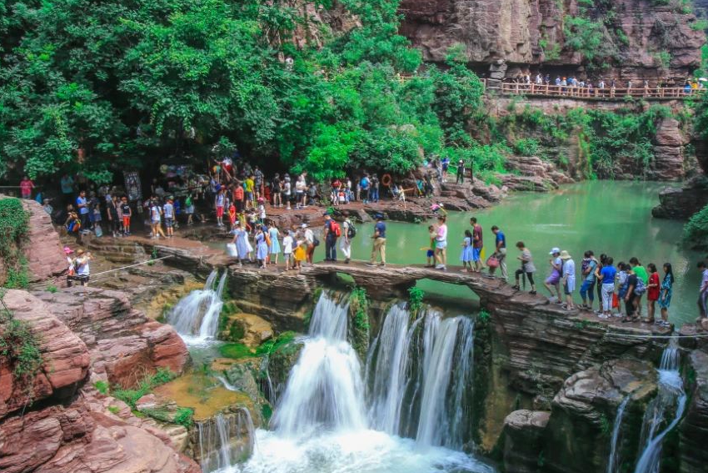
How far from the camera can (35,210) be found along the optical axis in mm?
14389

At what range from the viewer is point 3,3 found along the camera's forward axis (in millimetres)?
18972

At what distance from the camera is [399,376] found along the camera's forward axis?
1320cm

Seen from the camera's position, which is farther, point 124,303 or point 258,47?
point 258,47

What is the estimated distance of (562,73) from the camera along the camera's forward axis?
40134 mm

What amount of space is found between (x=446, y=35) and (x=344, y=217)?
18827 mm

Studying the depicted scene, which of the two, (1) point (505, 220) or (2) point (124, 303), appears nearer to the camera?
(2) point (124, 303)

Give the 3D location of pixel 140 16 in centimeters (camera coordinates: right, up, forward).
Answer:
(-581, 601, 1838)

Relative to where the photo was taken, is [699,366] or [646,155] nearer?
[699,366]

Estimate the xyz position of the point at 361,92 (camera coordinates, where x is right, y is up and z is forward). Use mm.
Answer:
(323, 5801, 26326)

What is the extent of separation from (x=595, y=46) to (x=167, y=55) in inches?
1181

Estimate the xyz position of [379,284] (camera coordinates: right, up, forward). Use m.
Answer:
(0.56, -1.03, 13.84)

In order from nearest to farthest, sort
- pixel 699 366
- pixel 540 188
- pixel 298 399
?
pixel 699 366
pixel 298 399
pixel 540 188

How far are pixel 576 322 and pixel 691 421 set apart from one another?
115 inches

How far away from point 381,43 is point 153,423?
24093mm

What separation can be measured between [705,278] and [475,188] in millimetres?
16359

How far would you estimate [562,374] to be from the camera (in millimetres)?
11383

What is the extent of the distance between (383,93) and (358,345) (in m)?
15.8

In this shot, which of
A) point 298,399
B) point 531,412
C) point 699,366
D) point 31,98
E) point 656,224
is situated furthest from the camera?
point 656,224

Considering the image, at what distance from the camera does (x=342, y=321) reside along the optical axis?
14002 millimetres

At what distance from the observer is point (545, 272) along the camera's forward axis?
16.4m

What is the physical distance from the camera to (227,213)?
64.1ft

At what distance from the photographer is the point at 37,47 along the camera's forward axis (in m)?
18.5
